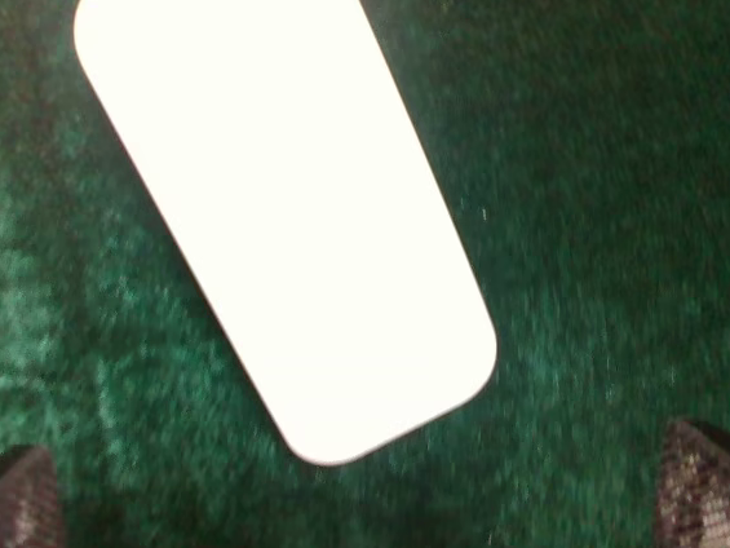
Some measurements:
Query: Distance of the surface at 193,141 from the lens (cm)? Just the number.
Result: 17.4
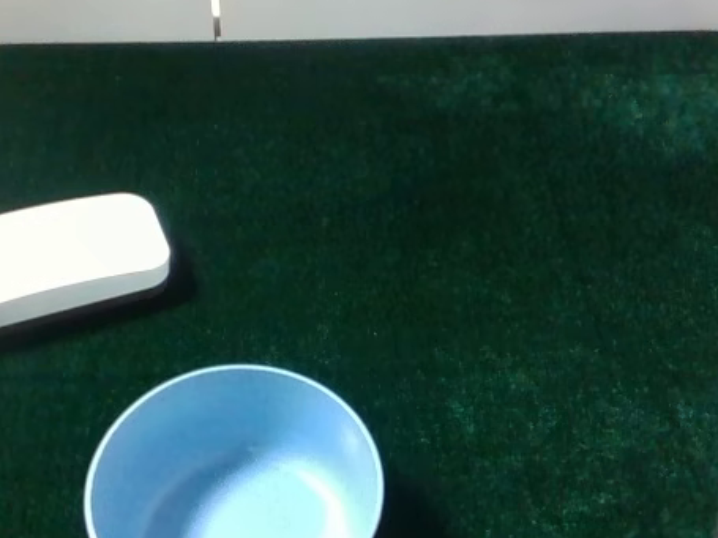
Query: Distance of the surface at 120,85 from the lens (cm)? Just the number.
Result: 63.9
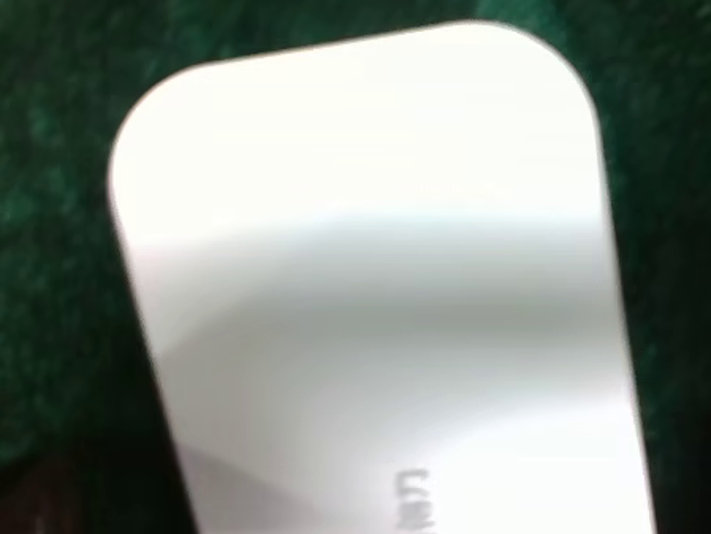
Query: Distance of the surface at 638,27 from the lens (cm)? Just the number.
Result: 13.0
